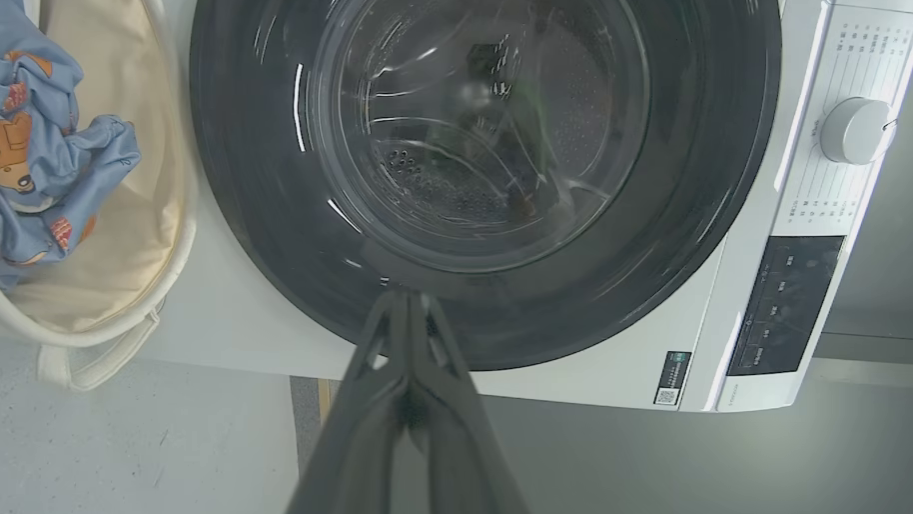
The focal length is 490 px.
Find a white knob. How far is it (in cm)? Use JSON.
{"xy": [856, 130], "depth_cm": 41.2}
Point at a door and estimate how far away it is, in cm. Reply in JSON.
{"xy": [483, 123], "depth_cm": 48.7}
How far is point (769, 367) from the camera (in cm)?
50.8
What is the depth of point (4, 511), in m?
0.533
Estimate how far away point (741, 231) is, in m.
0.457
